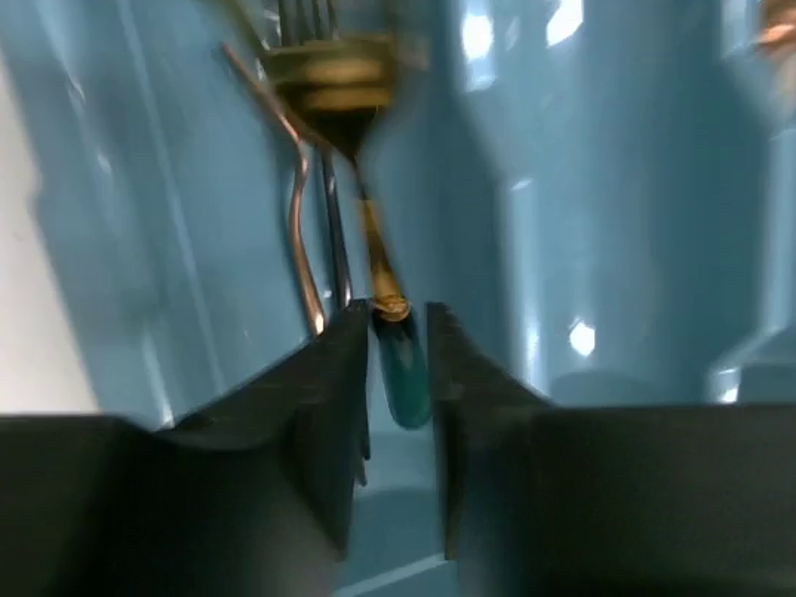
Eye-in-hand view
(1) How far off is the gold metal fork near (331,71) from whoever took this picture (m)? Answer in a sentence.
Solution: The gold metal fork near (331,71) has a depth from the camera of 0.219 m.
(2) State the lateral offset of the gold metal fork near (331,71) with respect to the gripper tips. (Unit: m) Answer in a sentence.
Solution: The TCP must translate sideways to align with the gold metal fork near (331,71), by 0.026 m to the left.
